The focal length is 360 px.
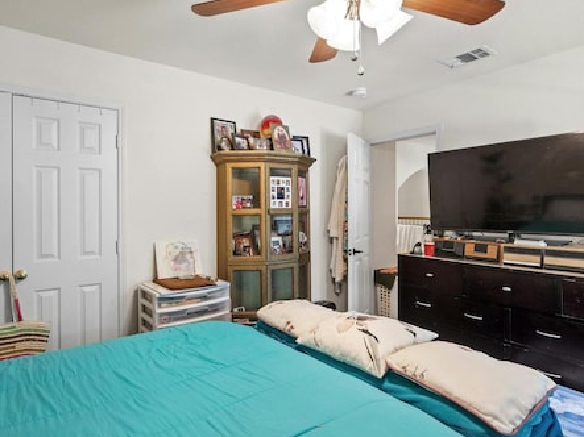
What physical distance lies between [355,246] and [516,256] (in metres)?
1.37

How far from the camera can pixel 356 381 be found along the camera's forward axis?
1.31 metres

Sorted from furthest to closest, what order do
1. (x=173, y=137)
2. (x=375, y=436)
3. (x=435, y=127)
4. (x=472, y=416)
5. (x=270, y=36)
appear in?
(x=435, y=127), (x=173, y=137), (x=270, y=36), (x=472, y=416), (x=375, y=436)

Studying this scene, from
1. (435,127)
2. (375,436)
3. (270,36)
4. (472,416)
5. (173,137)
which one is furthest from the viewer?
(435,127)

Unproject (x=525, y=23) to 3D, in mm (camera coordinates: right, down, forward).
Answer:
(1423, -1215, 2379)

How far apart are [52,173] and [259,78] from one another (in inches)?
71.8

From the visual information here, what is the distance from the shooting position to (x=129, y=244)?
2613 millimetres

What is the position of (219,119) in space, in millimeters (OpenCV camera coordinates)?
(-649, -877, 3083)

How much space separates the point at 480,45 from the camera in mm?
2684

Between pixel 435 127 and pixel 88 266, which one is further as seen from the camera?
pixel 435 127

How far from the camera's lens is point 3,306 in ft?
6.89

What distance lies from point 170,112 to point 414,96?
7.92ft

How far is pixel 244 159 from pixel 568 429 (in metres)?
2.51

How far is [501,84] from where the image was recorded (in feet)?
10.4

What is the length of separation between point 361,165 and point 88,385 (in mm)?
3273

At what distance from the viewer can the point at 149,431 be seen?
100cm

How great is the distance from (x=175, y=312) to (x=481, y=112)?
119 inches

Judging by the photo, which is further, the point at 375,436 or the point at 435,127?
the point at 435,127

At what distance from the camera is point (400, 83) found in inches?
134

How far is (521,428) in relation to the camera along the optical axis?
3.87 ft

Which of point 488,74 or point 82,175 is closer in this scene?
point 82,175

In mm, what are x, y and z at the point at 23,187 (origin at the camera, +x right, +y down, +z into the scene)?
(-1754, -201, 2146)

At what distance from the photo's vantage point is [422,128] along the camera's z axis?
3.67 meters
